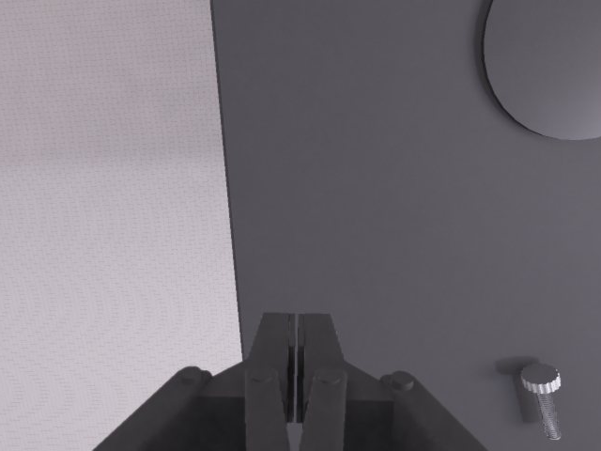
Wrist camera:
To point the jaws dead-on at the bolt, how much should they move horizontally and vertically in the gripper frame? Measure in meters.
right by 0.133 m, then down by 0.082 m

To point the jaws dead-on at the coaster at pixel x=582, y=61, how much should they move horizontally and vertically in the gripper frame? Measure in meters.
right by 0.135 m, then up by 0.084 m

To point the jaws dead-on at the spot at pixel x=464, y=136, how much should they move horizontally and vertically in the gripper frame? Measure in meters.
right by 0.085 m, then up by 0.048 m

To point the jaws dead-on at the spot at pixel x=565, y=135, how much should they move horizontally and vertically in the gripper frame? Measure in meters.
right by 0.133 m, then up by 0.050 m

Which way should the end effector shift to line up with the spot at pixel x=444, y=289, left or right?
right

